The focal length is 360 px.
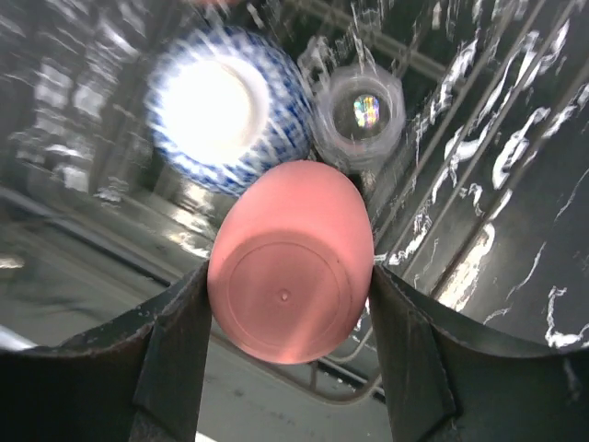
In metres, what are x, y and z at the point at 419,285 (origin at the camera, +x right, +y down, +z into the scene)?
(0.103, 0.052, 0.307)

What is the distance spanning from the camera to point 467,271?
0.301 metres

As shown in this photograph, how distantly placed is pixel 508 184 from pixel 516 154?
0.024 meters

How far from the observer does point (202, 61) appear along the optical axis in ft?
0.732

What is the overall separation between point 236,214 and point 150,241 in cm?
22.6

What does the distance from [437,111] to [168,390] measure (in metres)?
0.272

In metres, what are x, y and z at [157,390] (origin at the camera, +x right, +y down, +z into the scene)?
(-0.032, 0.038, 0.081)

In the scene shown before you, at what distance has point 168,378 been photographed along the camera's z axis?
0.087 m

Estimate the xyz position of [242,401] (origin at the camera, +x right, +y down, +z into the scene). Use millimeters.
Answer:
(-53, 167, 338)

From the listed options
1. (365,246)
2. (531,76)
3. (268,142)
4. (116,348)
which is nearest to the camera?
(116,348)

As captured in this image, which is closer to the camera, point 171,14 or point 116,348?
point 116,348

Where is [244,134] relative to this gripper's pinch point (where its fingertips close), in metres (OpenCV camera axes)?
(-0.031, -0.075, 0.073)

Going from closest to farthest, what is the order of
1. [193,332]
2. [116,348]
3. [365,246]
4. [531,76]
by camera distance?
1. [116,348]
2. [193,332]
3. [365,246]
4. [531,76]

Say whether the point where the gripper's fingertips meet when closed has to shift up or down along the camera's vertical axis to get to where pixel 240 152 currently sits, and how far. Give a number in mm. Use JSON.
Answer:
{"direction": "up", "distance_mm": 65}

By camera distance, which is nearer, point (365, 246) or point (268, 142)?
point (365, 246)

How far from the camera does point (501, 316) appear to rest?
30.5cm

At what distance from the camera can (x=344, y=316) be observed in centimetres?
11.8

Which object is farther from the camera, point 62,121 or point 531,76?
point 62,121

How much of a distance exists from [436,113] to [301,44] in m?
0.119

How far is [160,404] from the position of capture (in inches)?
3.23

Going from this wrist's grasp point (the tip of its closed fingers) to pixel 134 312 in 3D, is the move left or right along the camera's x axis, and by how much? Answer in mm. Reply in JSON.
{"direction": "left", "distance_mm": 41}

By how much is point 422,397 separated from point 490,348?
0.089 feet

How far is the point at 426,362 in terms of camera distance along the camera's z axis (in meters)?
0.080

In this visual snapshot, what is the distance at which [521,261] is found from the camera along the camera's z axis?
0.295 m

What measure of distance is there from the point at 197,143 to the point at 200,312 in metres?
0.142

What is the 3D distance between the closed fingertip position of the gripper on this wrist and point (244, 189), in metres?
0.116

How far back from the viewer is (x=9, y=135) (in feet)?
1.041
